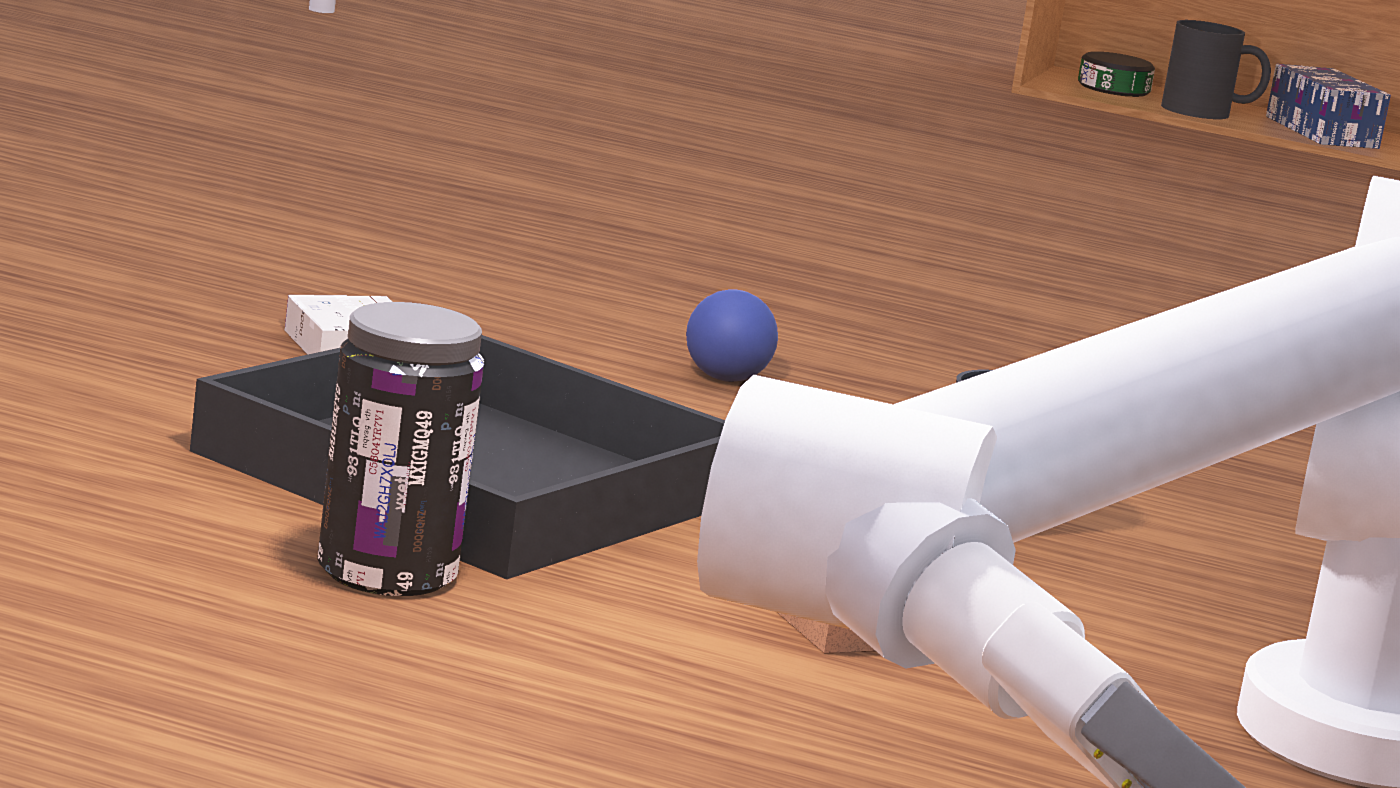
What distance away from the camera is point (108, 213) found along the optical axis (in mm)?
2431

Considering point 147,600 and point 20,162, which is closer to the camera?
point 147,600

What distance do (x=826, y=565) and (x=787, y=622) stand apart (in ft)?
1.353

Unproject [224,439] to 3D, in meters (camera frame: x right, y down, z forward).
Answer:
(-0.294, 0.028, 1.897)

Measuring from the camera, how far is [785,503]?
1368 millimetres

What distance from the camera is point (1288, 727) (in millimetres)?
1672

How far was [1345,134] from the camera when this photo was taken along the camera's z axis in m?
3.387

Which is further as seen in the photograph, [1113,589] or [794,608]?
[1113,589]

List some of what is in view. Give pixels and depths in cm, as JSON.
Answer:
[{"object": "jar", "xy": [401, 448], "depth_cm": 169.8}]

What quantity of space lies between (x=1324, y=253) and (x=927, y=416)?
5.217ft

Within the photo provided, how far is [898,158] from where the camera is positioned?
3.046m

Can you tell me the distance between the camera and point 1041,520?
145.0cm

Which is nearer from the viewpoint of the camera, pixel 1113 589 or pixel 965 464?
pixel 965 464

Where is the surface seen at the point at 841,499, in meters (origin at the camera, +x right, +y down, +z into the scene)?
(0.063, 0.047, 1.362)

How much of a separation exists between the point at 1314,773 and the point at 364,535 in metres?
0.540

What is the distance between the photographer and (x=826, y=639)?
5.690ft

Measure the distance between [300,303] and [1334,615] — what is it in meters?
0.818

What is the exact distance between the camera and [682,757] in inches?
61.89
